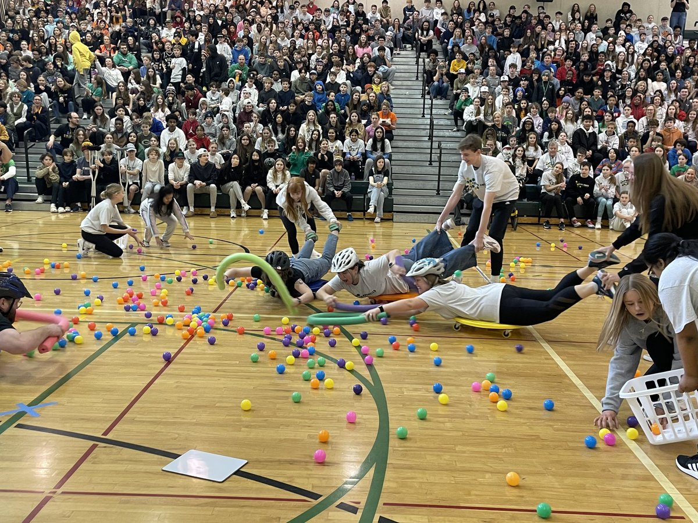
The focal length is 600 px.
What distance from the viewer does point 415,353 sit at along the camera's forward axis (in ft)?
16.7

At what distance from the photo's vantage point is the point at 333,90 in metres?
15.3

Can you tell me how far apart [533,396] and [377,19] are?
686 inches

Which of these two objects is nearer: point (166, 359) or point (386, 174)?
point (166, 359)

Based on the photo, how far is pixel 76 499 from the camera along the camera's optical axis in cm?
292

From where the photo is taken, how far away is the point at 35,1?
20031mm

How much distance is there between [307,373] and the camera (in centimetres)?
445

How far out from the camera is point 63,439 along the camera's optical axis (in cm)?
351

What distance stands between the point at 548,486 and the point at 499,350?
2.10 m

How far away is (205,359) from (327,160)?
8956 millimetres

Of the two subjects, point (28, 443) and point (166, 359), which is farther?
point (166, 359)

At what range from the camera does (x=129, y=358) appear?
4.82 meters

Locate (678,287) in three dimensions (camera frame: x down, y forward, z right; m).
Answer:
(0.13, 2.95, 1.62)

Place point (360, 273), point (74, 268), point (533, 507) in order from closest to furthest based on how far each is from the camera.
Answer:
point (533, 507) < point (360, 273) < point (74, 268)

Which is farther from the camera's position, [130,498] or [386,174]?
[386,174]

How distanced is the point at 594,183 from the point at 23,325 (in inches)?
433

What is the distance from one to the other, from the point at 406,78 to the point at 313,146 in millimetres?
5985

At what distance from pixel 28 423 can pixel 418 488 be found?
2409 millimetres

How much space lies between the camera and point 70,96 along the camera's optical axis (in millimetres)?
15516

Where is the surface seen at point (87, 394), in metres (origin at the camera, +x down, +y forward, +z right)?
(0.92, 4.12, -1.79)

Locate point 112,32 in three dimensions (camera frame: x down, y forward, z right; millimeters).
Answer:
(-6797, 17844, -7022)

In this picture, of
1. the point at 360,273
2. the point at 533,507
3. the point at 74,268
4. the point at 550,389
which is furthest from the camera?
the point at 74,268

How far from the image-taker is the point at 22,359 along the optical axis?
4734mm
